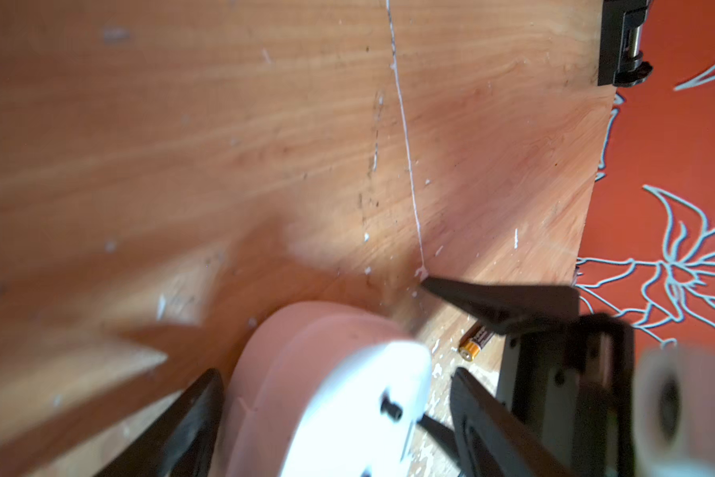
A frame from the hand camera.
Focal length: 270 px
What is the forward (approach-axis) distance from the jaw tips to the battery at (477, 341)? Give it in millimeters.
122
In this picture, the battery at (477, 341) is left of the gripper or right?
right
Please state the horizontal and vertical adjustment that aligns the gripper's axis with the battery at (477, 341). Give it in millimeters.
135 right and 117 down
